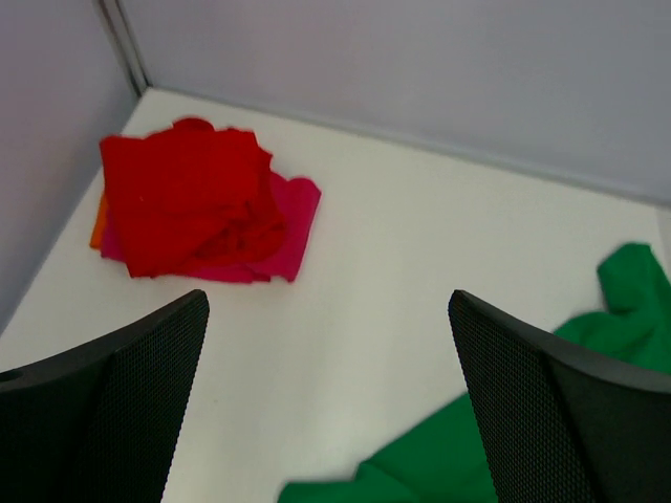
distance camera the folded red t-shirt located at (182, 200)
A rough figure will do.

49 cm.

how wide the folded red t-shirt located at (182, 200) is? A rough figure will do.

20 cm.

